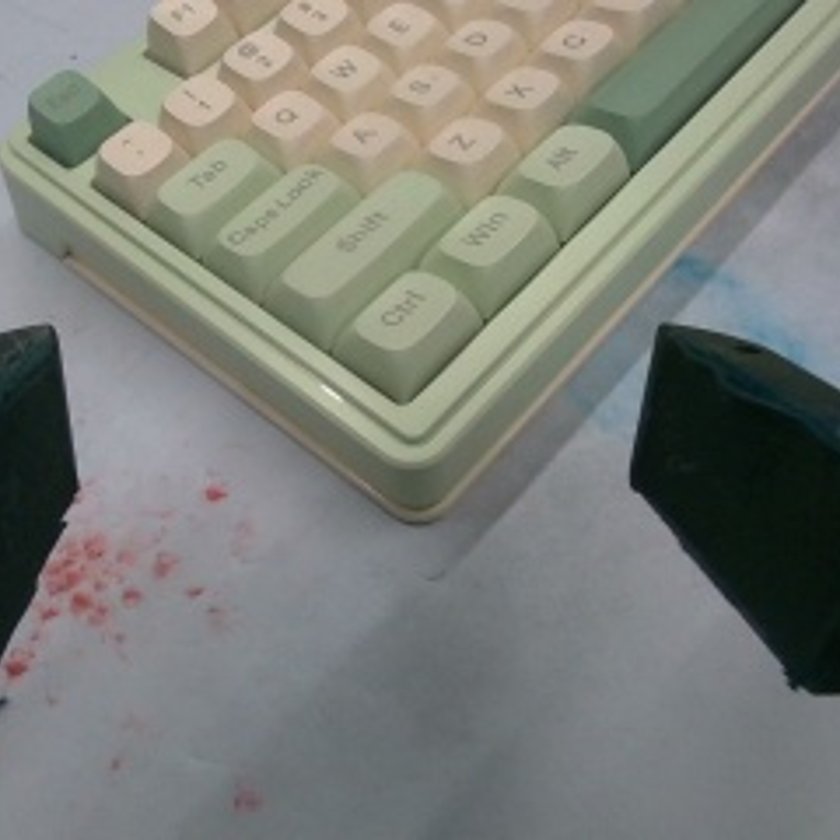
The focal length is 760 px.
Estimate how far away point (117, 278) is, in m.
0.180
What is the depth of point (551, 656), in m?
0.127
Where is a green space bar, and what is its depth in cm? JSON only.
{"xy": [673, 75], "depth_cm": 15.4}
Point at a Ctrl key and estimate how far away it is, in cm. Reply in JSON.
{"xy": [414, 327], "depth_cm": 13.3}
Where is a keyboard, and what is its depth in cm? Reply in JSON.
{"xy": [379, 190], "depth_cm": 15.2}
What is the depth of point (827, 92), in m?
0.177
